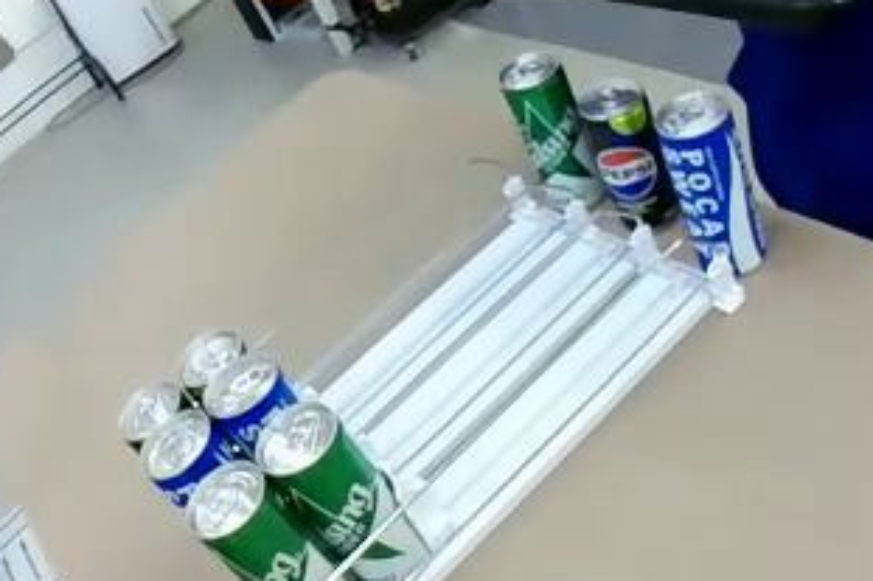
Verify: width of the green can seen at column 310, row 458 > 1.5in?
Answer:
Yes
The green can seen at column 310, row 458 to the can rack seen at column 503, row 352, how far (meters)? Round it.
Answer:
~0.24m
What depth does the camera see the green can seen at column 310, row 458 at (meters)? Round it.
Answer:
~0.54m
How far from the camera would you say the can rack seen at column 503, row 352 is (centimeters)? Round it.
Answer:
~75cm
